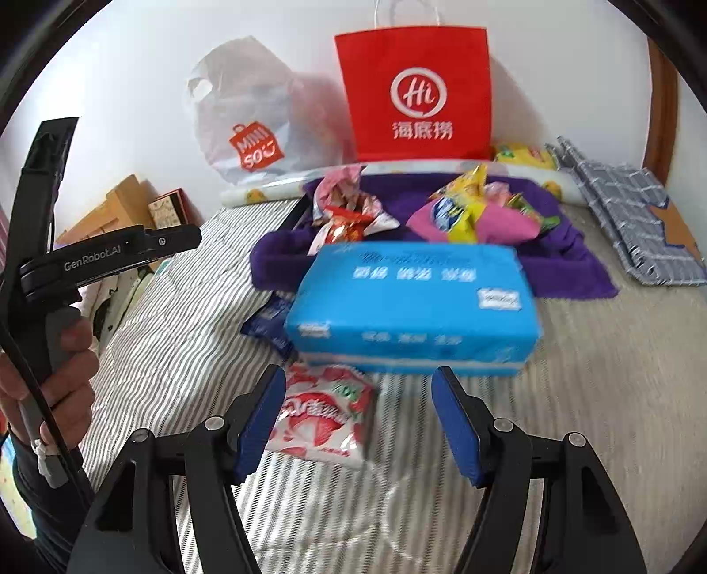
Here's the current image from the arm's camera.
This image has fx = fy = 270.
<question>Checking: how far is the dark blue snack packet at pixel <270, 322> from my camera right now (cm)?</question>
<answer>22.2</answer>
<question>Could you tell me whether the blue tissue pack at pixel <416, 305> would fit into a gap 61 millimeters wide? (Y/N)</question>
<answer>N.</answer>
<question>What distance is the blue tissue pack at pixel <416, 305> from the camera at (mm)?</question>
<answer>155</answer>
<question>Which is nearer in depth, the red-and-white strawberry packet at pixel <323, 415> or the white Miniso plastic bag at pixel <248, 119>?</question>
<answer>red-and-white strawberry packet</answer>
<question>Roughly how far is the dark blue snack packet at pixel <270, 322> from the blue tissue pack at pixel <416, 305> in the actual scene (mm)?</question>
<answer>128</answer>
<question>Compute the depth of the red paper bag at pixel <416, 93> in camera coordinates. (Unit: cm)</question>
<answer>31.7</answer>
